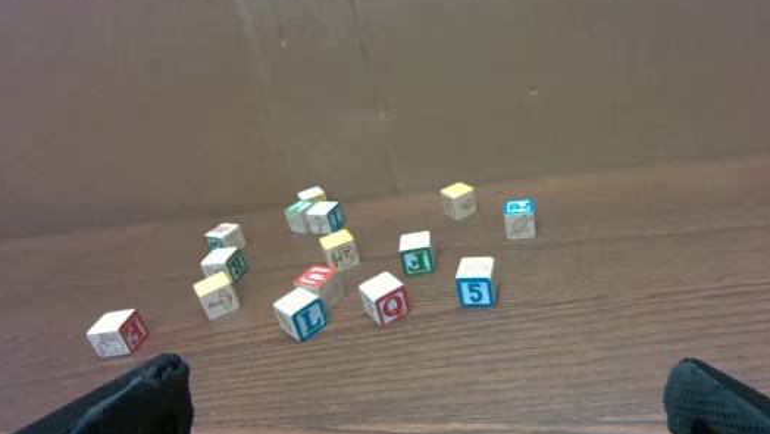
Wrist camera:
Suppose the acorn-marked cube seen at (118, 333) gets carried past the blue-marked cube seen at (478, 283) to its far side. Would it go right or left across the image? right
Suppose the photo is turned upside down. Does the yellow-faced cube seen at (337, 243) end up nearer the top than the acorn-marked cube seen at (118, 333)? no
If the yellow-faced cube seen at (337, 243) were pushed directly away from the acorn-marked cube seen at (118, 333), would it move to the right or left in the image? right
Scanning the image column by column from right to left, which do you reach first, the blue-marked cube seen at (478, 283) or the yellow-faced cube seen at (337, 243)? the blue-marked cube
